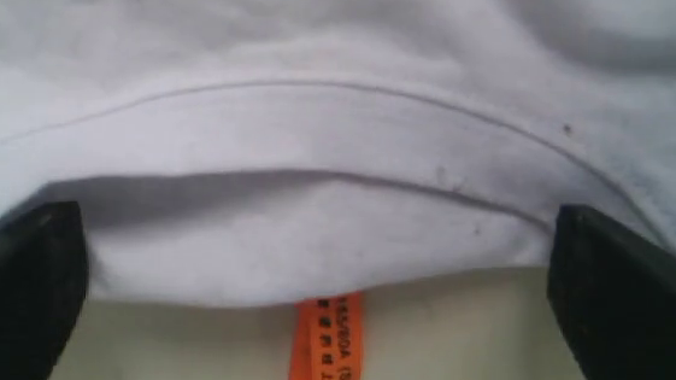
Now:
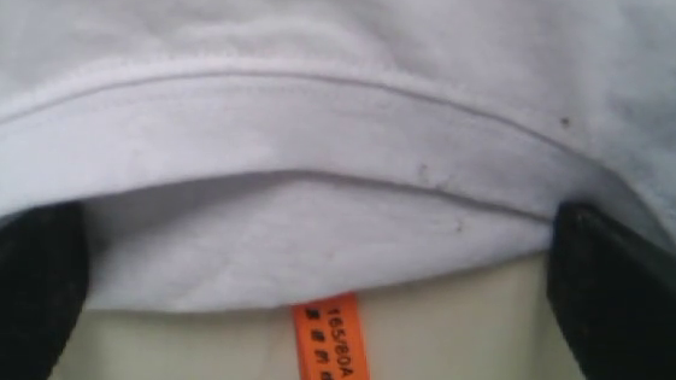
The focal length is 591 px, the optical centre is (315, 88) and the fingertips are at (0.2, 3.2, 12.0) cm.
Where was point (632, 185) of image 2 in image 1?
[634, 200]
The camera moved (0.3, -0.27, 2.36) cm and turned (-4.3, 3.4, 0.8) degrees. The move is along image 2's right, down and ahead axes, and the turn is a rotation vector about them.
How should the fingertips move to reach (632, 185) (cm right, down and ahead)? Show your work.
In image 1: (634, 200)
Lens distortion: small
Corrected for the turn = (634, 200) rotated by (4.3, -3.4, -0.8) degrees = (588, 148)
Parallax in x = 588 − 632 = -44 px
Pixels from centre = 588 − 315 = 273 px
Depth = (focal length × move right − pixels from centre × move ahead) ÷ parallax = (591 × 0.3 − 273 × 2.36) ÷ (-44) = (177.3 − 644.28) ÷ (-44) = -466.98 ÷ (-44) = 10.6 cm
Right of the camera = (x − centre x) × depth ÷ focal length = (632 − 315) × 10.6 ÷ 591 = 5.7 cm
Down from the camera = (y − centre y) × depth ÷ focal length = (185 − 88) × 10.6 ÷ 591 = 1.7 cm
Offset = (right, down, depth) − fingertips = (5.7, 1.7, 10.6) − (0.2, 3.2, 12.0) = (5.5, -1.5, -1.4) cm
Between the fingers? no
